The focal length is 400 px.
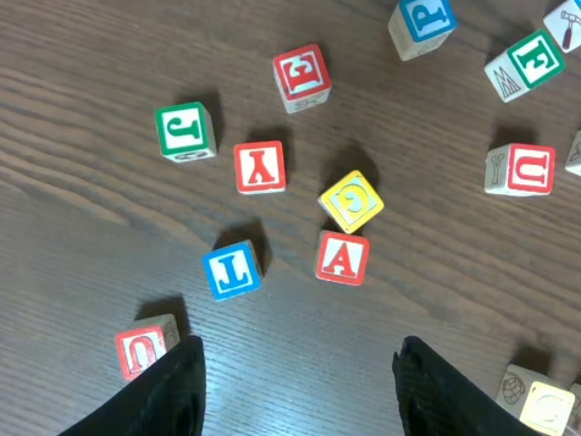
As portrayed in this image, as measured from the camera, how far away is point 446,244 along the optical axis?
0.915 ft

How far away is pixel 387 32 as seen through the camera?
27.8 cm

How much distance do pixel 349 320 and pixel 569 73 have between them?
9.31 inches

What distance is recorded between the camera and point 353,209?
249 millimetres

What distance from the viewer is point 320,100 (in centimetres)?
26.9

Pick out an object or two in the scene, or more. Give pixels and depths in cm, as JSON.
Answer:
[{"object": "red-lettered cube", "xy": [145, 348], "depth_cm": 24.9}]

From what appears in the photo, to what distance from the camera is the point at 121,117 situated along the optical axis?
0.279 meters

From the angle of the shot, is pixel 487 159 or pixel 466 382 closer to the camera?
pixel 466 382

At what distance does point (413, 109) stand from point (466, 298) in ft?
0.459

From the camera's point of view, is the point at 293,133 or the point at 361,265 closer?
the point at 361,265

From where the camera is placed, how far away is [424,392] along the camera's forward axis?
0.075 metres

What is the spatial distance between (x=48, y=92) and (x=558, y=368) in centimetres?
41.3

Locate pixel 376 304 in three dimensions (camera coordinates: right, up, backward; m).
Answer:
(0.061, -0.061, -0.279)

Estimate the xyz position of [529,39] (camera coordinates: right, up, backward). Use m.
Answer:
(0.152, 0.114, -0.248)

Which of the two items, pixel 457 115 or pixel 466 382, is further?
pixel 457 115

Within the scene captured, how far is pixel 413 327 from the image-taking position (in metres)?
0.279

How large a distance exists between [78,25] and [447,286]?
1.044ft

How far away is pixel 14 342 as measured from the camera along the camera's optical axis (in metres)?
0.279
